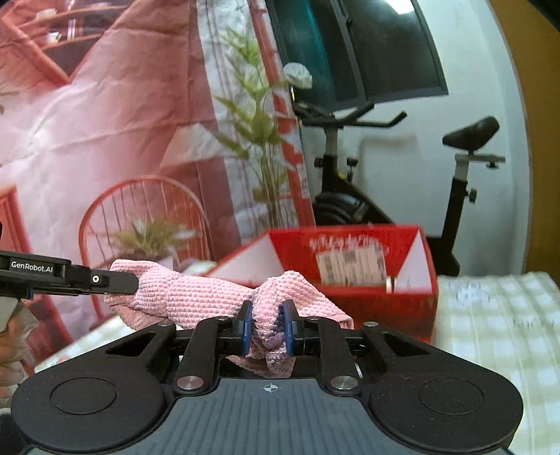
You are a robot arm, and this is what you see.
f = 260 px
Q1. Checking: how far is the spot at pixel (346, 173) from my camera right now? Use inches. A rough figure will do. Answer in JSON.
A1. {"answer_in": 44}

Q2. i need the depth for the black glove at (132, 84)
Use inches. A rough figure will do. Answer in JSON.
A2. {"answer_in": null}

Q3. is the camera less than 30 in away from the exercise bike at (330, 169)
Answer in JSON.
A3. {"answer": false}

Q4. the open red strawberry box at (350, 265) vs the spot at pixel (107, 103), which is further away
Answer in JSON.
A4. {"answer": "spot at pixel (107, 103)"}

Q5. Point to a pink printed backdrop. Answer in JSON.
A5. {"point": [104, 122]}

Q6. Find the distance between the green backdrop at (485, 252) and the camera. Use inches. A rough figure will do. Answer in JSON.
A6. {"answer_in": null}

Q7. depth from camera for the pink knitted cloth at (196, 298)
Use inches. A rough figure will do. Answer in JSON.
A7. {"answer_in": 6}

